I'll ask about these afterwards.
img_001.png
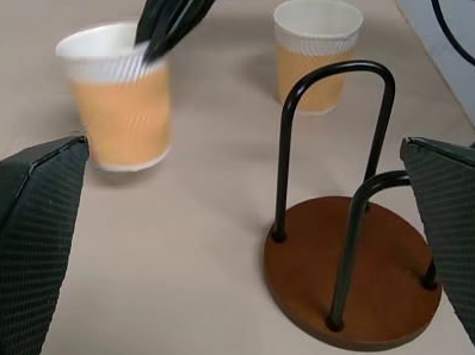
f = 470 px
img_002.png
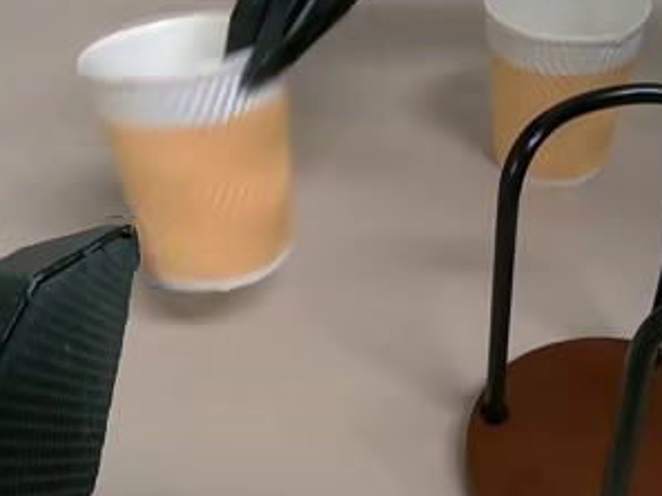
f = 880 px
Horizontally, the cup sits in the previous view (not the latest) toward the left.
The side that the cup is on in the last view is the left.
